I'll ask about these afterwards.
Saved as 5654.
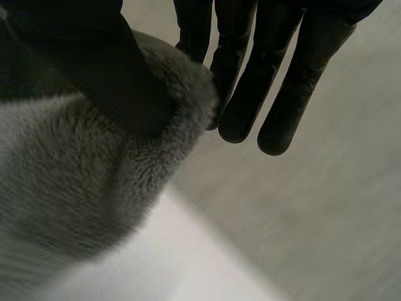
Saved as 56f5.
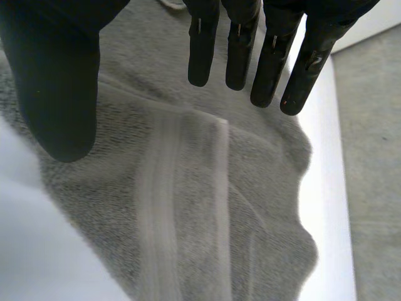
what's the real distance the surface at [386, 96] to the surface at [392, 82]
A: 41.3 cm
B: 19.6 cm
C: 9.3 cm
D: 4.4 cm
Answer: D
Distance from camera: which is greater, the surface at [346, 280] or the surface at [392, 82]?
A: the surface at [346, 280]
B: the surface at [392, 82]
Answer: B
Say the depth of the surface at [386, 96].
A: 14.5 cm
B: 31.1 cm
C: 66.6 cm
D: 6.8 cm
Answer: C
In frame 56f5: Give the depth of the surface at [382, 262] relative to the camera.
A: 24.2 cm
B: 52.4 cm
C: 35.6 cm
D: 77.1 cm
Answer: B
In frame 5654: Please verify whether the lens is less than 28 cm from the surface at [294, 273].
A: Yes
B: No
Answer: B
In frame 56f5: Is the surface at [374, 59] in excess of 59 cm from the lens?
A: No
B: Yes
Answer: B
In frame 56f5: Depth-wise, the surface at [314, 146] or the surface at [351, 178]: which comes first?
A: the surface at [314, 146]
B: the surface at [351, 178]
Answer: A
